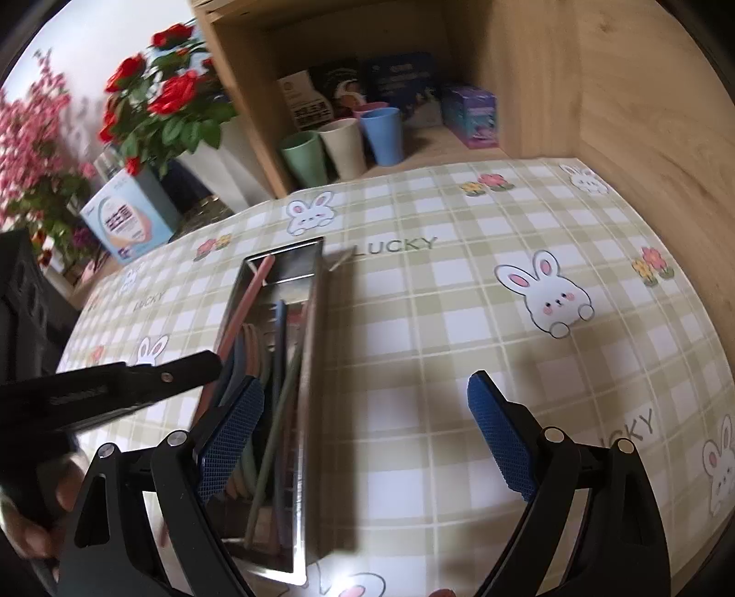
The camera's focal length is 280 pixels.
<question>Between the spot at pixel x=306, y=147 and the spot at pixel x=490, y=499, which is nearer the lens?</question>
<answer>The spot at pixel x=490, y=499</answer>
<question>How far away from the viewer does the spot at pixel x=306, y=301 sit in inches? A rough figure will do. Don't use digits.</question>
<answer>Eleven inches</answer>
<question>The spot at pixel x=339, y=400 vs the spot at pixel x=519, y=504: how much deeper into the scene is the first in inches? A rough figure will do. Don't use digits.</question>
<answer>Three inches</answer>
